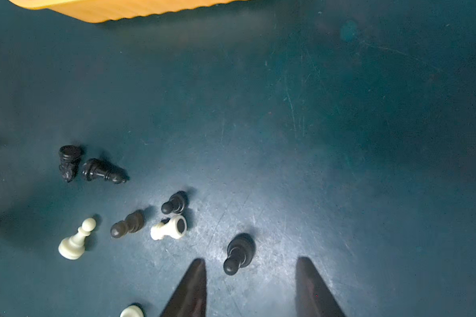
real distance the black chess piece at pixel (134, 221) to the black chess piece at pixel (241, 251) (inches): 4
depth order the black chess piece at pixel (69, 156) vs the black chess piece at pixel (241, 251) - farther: black chess piece at pixel (69, 156)
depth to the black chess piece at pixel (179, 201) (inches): 9
